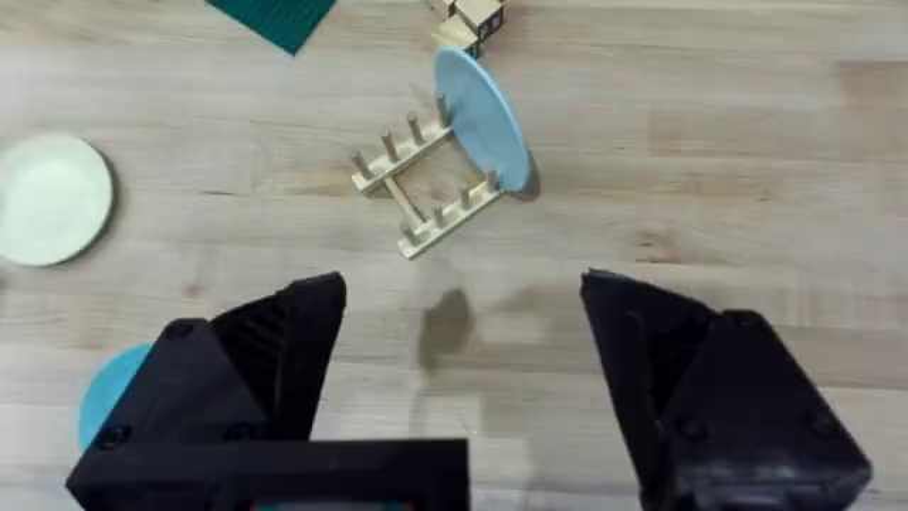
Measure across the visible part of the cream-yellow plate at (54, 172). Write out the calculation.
True size ≈ 11.4 cm
Opposite edges: (56, 135), (56, 263)
Size in pixels = 263 − 135 = 128 px
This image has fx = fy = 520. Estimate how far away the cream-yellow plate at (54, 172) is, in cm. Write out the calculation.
Depth = focal length × true size ÷ size in pixels = 520 × 11.4 ÷ 128 = 46.3 cm
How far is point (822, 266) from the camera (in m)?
0.417
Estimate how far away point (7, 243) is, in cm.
44.3
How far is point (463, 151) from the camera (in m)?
0.442
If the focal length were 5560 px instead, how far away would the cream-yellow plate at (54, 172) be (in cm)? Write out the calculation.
Depth = focal length × true size ÷ size in pixels = 5560 × 11.4 ÷ 128 = 495.2 cm
